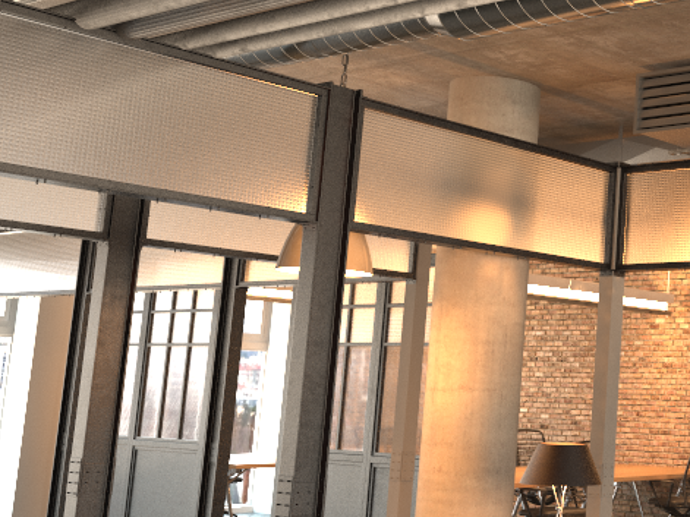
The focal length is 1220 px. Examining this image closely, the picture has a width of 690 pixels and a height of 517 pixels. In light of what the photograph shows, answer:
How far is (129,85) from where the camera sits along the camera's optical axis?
5269 millimetres

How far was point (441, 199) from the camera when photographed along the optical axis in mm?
6204

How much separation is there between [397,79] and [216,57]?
70.2 inches

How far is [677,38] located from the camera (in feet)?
18.4

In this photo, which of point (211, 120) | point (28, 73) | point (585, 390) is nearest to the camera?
point (28, 73)

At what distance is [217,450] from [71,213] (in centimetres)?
311

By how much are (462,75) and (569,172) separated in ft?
2.54

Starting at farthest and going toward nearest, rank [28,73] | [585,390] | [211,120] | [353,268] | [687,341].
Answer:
[585,390], [687,341], [353,268], [211,120], [28,73]

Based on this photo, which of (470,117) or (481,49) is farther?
(470,117)

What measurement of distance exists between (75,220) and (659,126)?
2930 mm

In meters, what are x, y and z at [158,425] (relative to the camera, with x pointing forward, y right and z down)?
(12.26, -1.51, 1.47)

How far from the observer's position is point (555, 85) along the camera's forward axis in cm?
677

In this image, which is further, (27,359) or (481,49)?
(27,359)

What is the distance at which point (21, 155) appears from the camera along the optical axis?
5.03 metres

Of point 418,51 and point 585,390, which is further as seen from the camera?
point 585,390

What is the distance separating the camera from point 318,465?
5731 mm

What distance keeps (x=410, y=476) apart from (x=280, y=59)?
3.39m

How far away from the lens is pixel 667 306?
40.5 feet

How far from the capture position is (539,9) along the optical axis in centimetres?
441

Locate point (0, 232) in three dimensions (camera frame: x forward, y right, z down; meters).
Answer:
(12.53, -2.81, -0.26)

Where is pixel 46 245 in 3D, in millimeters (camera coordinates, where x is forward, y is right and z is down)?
(11958, -2352, -133)

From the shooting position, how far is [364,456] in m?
10.0

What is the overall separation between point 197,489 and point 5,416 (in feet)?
9.46
